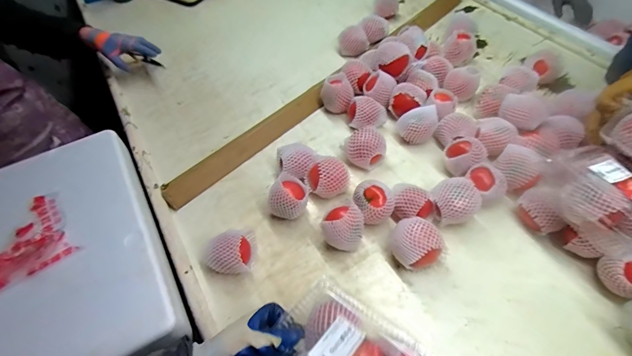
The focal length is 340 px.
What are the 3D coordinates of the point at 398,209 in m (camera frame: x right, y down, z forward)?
(0.157, 0.060, 0.654)

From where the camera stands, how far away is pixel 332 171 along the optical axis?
682 millimetres

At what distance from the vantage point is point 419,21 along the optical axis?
3.566 ft

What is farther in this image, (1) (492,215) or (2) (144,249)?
(1) (492,215)

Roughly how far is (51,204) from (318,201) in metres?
0.50

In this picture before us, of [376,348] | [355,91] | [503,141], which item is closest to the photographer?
[376,348]

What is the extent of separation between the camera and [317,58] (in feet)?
3.34

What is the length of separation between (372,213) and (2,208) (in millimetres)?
694

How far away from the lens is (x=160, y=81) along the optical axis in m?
0.97

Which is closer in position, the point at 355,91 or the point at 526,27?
the point at 355,91

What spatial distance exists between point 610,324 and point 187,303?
0.69m

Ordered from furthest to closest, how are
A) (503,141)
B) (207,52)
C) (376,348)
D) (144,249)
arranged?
1. (207,52)
2. (503,141)
3. (144,249)
4. (376,348)

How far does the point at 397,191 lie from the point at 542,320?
0.31m

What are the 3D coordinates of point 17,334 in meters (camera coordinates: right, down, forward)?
(-0.473, 0.248, 0.544)

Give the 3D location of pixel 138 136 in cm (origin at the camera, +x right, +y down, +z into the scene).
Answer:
(-42.0, -9.7, 81.2)

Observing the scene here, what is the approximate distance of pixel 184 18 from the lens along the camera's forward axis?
1.16 meters

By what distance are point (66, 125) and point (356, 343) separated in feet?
3.40

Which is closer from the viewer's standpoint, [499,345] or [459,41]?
[499,345]

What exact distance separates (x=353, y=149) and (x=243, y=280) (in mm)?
345

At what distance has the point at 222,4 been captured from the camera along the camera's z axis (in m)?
1.21

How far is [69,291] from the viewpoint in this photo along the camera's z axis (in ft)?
1.88

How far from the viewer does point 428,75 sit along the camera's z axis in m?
0.87

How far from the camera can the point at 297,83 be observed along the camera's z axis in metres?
0.97
